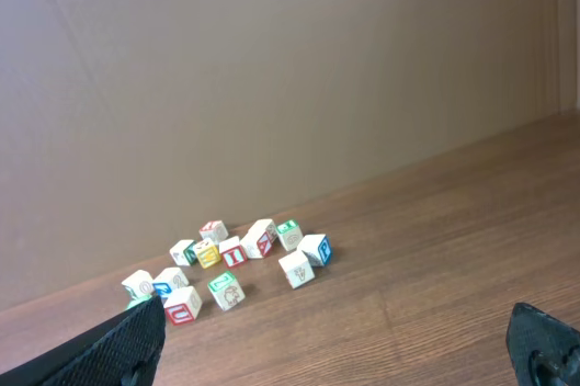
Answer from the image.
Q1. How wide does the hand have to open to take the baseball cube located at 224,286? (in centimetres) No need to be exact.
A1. 3 centimeters

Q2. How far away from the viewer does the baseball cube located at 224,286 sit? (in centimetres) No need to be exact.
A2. 43 centimeters

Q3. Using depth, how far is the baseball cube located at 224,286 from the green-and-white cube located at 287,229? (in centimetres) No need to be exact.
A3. 12 centimeters

